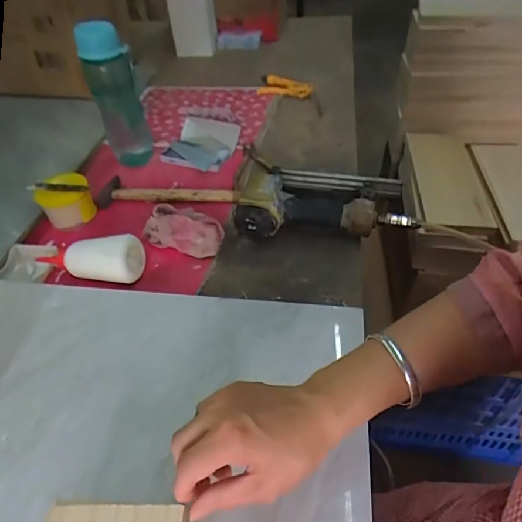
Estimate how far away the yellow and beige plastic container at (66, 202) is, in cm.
65.7
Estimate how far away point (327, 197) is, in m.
0.622
